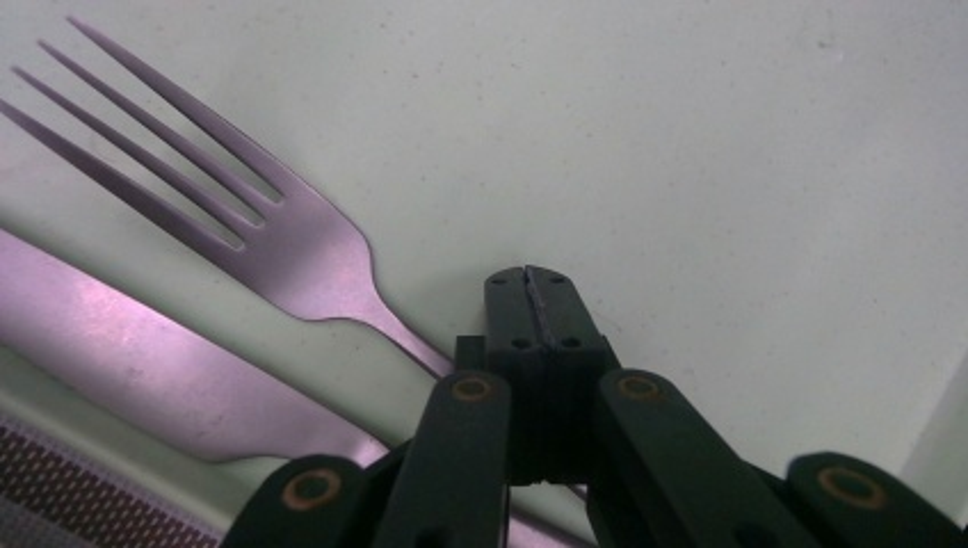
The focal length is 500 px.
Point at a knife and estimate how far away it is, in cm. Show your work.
Pixel: (142, 366)
Endpoints: (144, 430), (196, 334)
Apparent size = sqrt((196 - 144)^2 + (430 - 334)^2) = 109 px
True size ≈ 2.1 cm
Distance from the camera = focal length * true size / apparent size = 500 * 2.1 / 109 = 9.6 cm
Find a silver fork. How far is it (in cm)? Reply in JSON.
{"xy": [300, 261], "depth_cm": 10.4}
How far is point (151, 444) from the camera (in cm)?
9.6
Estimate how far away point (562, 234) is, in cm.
11.5
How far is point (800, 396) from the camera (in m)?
0.13
